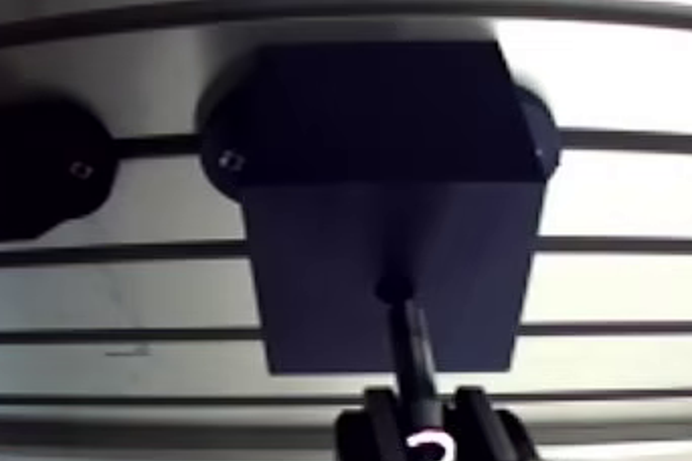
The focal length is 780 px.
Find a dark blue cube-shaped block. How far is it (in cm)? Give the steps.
Location: (393, 176)
Edge pixels: (242, 209), (540, 205)
Size in the image = sqrt((540 - 242)^2 + (209 - 205)^2) = 298 px
Real size: about 7.3 cm
Depth = focal length * real size / size in the image = 780 * 7.3 / 298 = 19.1 cm
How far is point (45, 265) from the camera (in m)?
0.308
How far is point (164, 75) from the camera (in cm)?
23.8
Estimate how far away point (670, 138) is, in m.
0.247
